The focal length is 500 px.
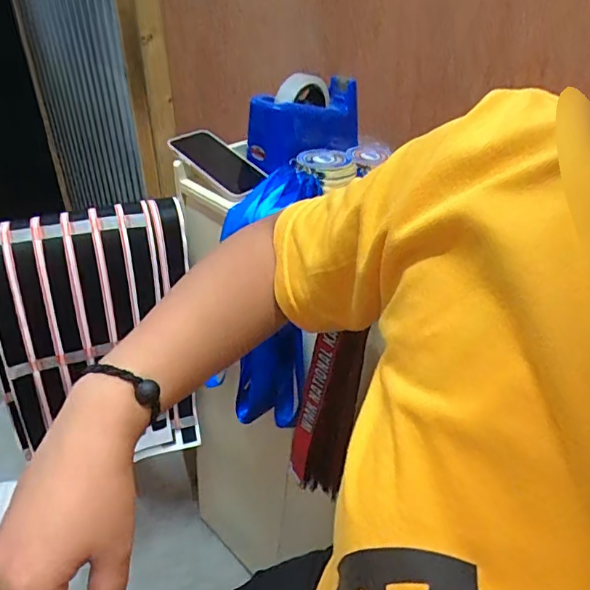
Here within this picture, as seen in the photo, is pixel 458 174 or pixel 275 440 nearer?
pixel 458 174

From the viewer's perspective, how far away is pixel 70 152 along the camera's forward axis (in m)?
2.032

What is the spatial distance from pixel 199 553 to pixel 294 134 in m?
0.871

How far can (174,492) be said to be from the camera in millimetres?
1175

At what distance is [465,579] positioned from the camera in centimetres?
18.9

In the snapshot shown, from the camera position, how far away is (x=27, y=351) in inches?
26.11

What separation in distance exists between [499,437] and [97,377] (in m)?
0.232

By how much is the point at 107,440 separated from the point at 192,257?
1.706 ft

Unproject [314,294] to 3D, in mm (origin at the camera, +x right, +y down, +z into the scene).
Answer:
(13, 0, 340)

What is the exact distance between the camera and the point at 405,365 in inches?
9.16

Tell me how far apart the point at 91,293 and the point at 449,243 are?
23.26 inches

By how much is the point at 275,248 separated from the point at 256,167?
352 millimetres

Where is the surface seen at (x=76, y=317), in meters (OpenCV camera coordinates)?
(-0.299, 0.030, 0.691)

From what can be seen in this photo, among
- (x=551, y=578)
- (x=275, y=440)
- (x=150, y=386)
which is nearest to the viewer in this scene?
(x=551, y=578)

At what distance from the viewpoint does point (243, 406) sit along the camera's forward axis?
67.7 cm

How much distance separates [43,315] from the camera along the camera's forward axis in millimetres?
667

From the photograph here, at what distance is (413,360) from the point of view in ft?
0.749

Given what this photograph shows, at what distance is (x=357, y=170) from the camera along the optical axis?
701mm

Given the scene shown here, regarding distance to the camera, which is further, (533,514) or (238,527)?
(238,527)

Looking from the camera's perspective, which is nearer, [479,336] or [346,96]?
[479,336]

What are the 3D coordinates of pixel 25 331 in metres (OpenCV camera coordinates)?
(-0.352, 0.048, 0.657)

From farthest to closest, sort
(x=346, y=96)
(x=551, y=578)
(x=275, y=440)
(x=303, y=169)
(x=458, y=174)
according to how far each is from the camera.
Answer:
(x=275, y=440), (x=346, y=96), (x=303, y=169), (x=458, y=174), (x=551, y=578)

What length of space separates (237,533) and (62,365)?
585 mm
